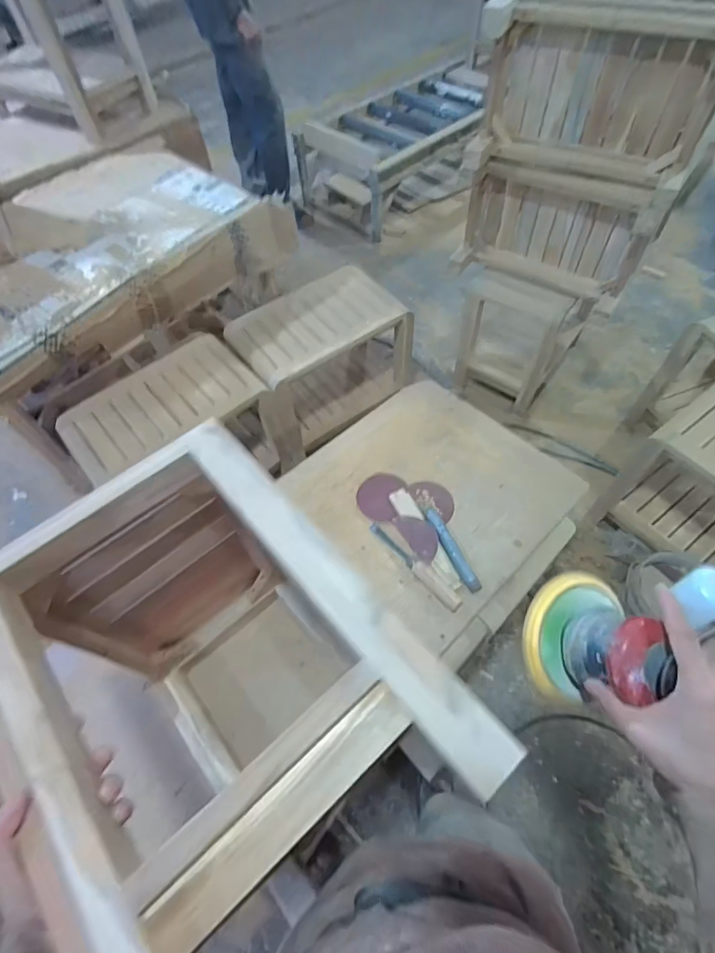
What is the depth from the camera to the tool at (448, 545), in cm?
94.8
